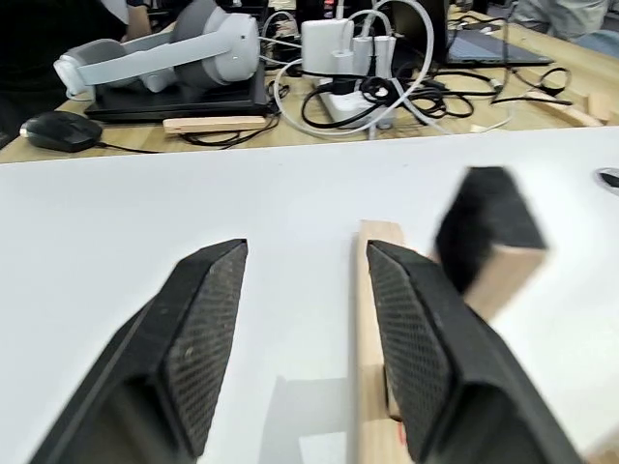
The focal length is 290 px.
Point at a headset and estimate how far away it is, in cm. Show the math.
Pixel: (209, 52)
Endpoints: (64, 82), (257, 29)
Apparent span = sqrt((257 - 64)^2 + (82 - 29)^2) = 200 px
Physical span: about 29.4 cm
Distance = focal length * physical span / apparent span = 290 * 29.4 / 200 = 42.6 cm
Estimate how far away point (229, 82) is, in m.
0.459
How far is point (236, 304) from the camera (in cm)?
9.0
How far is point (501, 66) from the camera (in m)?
0.648
